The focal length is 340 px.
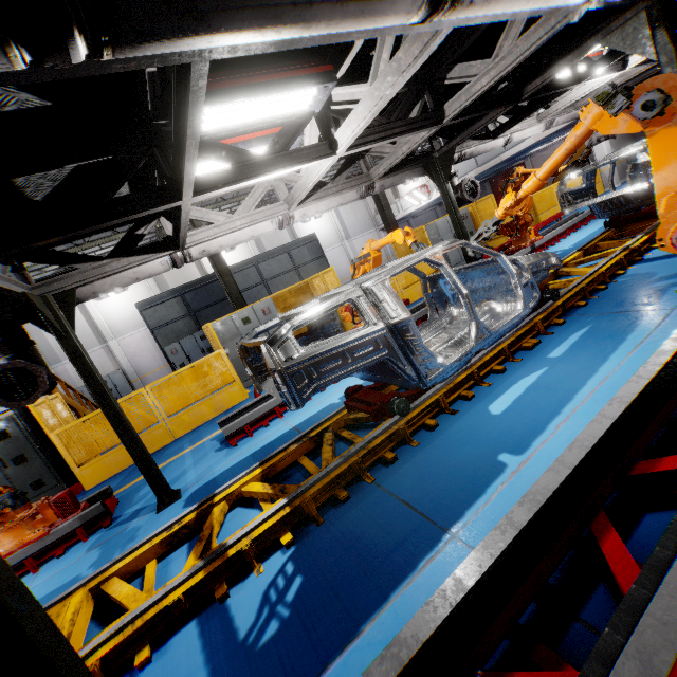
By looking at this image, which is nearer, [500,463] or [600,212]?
[500,463]

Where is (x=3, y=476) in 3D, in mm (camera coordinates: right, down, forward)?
(-7824, 3226, 7910)

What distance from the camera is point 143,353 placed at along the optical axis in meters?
23.9

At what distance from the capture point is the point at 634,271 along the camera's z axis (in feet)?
18.7

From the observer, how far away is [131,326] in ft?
77.6

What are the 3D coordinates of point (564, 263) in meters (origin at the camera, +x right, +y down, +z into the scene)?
(4.78, -1.58, 7.17)

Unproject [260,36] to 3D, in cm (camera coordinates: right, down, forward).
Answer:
(-37, -144, 161)

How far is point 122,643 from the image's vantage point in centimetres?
275

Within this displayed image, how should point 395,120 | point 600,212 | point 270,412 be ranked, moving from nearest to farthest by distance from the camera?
point 395,120, point 270,412, point 600,212

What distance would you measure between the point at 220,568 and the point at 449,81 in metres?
6.50

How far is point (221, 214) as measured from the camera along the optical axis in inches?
221

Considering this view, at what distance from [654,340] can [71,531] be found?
26.6 ft

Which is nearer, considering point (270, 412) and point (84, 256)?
point (84, 256)

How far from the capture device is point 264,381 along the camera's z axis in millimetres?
4719

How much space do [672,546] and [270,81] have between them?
4319 millimetres

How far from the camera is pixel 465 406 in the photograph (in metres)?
4.04

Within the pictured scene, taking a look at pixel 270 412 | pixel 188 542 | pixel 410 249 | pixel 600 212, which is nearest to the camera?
pixel 188 542

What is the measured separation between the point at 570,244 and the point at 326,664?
36.0 ft

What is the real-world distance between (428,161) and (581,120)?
488cm

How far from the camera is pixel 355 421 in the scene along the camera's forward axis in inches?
185

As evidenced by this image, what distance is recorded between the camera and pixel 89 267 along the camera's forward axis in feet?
15.7

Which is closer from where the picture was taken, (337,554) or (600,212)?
(337,554)

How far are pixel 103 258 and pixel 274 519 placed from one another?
14.2 ft
